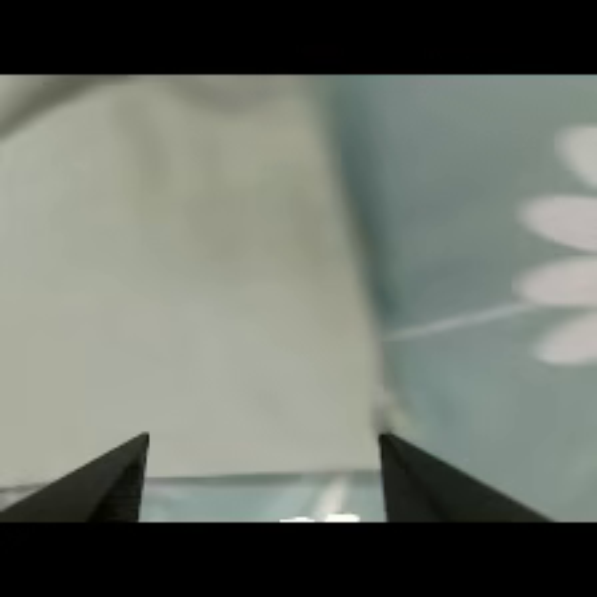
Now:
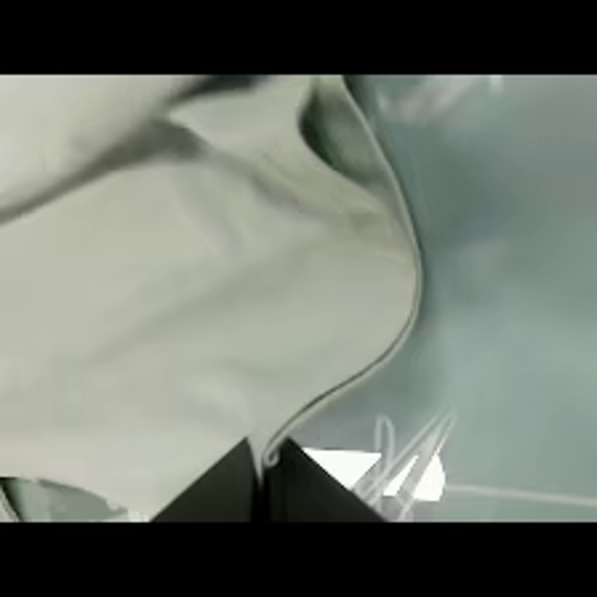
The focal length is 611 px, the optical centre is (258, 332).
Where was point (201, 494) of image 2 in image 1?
on the gripper
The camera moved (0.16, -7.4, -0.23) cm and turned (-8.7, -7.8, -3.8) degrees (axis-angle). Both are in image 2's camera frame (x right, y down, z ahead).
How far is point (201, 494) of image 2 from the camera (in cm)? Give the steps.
Match in image 1: it moves with the camera, so can't triangulate
Depth by eye ≈ 14.4 cm
